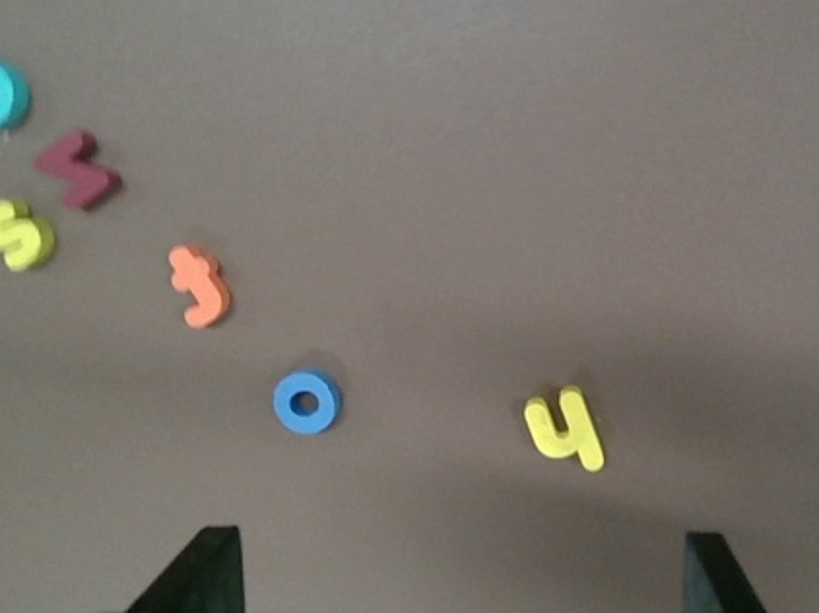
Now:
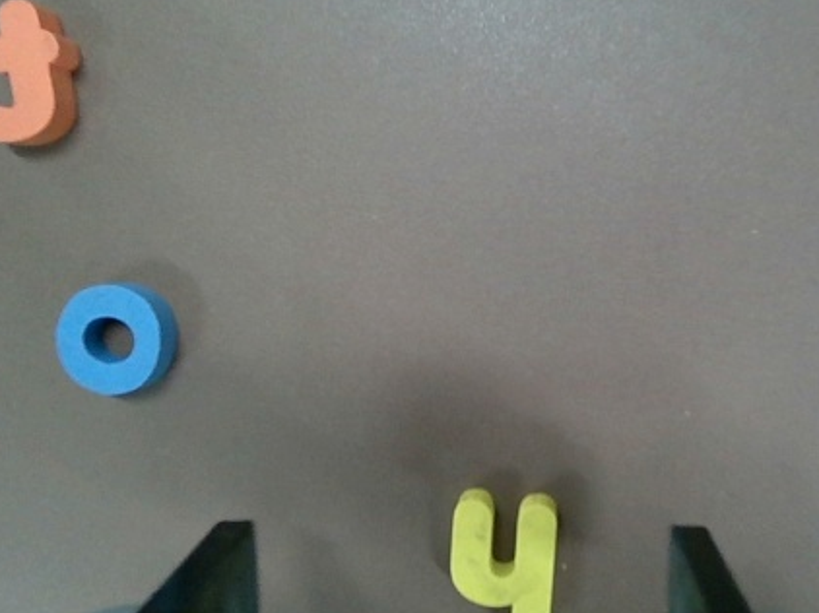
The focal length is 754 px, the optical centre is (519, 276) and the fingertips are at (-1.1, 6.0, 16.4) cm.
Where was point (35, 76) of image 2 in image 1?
[203, 283]
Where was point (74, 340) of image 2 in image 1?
[286, 411]
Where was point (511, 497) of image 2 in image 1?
[555, 395]
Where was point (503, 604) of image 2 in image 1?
[572, 452]
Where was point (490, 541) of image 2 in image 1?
[551, 422]
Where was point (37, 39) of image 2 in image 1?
[195, 264]
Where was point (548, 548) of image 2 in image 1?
[583, 413]
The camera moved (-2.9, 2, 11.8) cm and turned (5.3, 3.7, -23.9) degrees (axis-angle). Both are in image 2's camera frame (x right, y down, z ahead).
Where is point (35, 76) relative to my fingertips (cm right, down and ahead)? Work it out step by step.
Match in image 1: (203, 283)
Lens distortion: small
Corrected for the turn = (203, 283) rotated by (-5.3, -3.7, 23.9) degrees = (157, 210)
Parallax in y = 210 − 76 = 134 px
Pixels from centre = 210 − 276 = -66 px
Depth = (focal length × move down − pixels from centre × move ahead) ÷ parallax = (754 × 2 − (-66) × 11.8) ÷ 134 = (1508 − (-778.8)) ÷ 134 = 2286.8 ÷ 134 = 17.1 cm
Right of the camera = (x − centre x) × depth ÷ focal length = (35 − 519) × 17.1 ÷ 754 = -11.0 cm
Down from the camera = (y − centre y) × depth ÷ focal length = (76 − 276) × 17.1 ÷ 754 = -4.5 cm
Offset = (right, down, depth) − fingertips = (-11.0, -4.5, 17.1) − (-1.1, 6.0, 16.4) = (-9.9, -10.5, 0.7) cm
Between the fingers? no
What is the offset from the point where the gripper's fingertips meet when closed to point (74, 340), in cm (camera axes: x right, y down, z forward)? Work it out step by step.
Match in image 1: (286, 411)
Lens distortion: small
Corrected for the turn = (286, 411) rotated by (-5.3, -3.7, 23.9) degrees = (178, 365)
Parallax in x = 178 − 74 = 104 px
Pixels from centre = 178 − 519 = -341 px
Depth = (focal length × move right − pixels from centre × move ahead) ÷ parallax = (754 × (-2.9) − (-341) × 11.8) ÷ 104 = (-2186.6 − (-4023.8)) ÷ 104 = 1837.2 ÷ 104 = 17.7 cm
Right of the camera = (x − centre x) × depth ÷ focal length = (74 − 519) × 17.7 ÷ 754 = -10.4 cm
Down from the camera = (y − centre y) × depth ÷ focal length = (340 − 276) × 17.7 ÷ 754 = 1.5 cm
Offset = (right, down, depth) − fingertips = (-10.4, 1.5, 17.7) − (-1.1, 6.0, 16.4) = (-9.3, -4.5, 1.3) cm
Between the fingers? no
